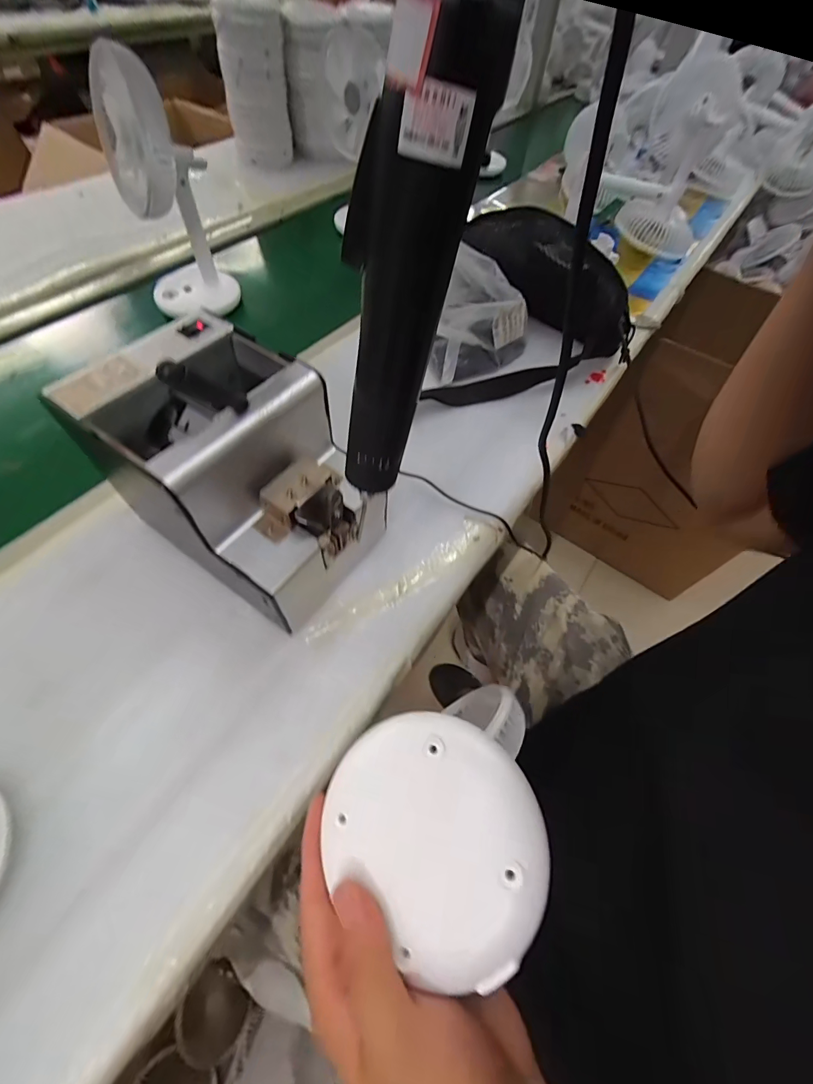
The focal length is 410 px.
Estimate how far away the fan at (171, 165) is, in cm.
48.1
